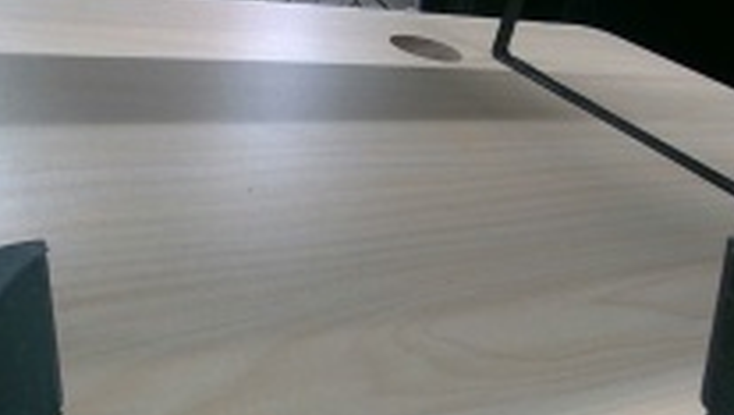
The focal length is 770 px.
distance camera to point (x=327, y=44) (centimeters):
61.1
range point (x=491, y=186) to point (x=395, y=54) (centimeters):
23.2
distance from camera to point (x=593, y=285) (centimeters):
35.4
